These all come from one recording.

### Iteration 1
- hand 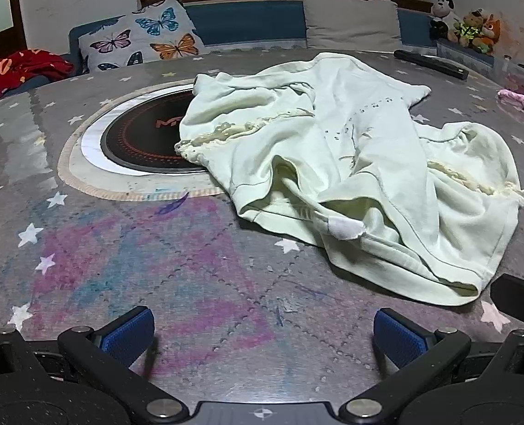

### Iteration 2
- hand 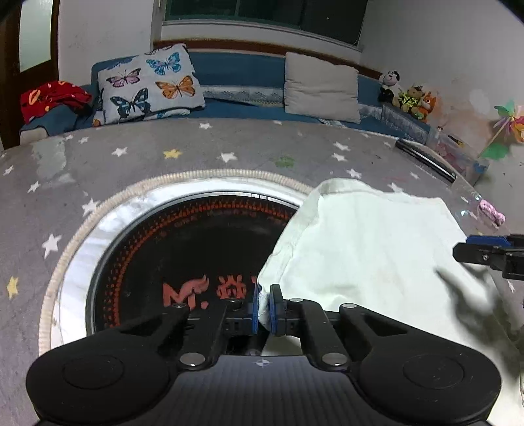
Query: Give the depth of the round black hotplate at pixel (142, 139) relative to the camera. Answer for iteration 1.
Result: 340mm
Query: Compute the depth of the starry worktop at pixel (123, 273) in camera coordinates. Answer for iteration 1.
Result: 193mm

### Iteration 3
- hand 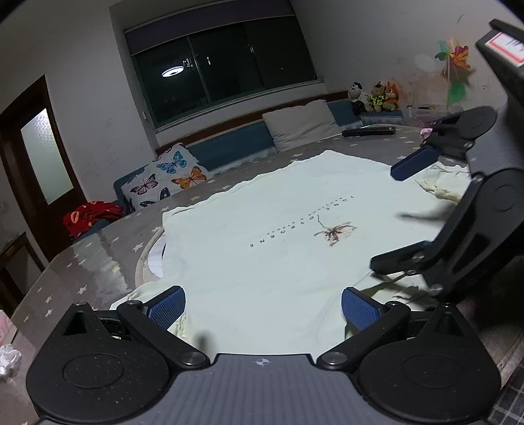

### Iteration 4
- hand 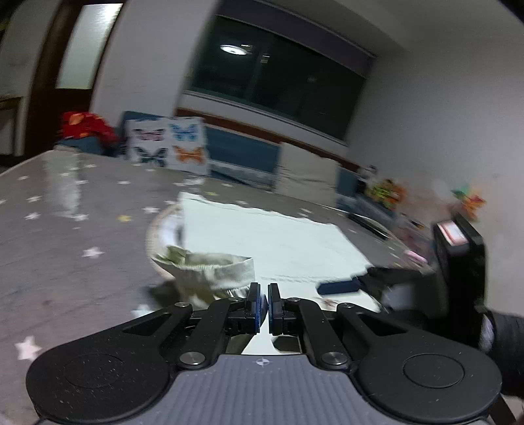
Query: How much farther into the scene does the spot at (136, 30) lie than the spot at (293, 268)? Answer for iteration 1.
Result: 1312mm
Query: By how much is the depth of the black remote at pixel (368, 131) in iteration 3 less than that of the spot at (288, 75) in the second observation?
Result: 847mm
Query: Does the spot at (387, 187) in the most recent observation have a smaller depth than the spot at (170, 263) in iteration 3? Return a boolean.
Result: false
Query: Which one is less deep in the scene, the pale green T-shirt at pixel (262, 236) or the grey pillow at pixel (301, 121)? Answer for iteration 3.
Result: the pale green T-shirt
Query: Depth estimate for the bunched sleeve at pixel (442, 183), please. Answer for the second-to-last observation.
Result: 237mm
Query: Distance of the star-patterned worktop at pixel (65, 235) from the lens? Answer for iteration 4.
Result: 258mm
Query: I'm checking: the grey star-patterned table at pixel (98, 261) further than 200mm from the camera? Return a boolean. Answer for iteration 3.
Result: true
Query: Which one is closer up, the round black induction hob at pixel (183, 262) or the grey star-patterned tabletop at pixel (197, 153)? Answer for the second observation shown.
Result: the round black induction hob
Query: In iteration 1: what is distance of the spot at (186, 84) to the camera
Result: 481mm
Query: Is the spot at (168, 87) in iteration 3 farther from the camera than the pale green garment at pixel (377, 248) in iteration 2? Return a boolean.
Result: true
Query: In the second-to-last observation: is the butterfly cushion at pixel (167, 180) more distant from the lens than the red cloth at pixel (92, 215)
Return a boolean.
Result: true
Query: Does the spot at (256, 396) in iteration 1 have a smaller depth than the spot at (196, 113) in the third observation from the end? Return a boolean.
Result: true
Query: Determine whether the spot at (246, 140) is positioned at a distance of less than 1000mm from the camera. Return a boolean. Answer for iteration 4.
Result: false
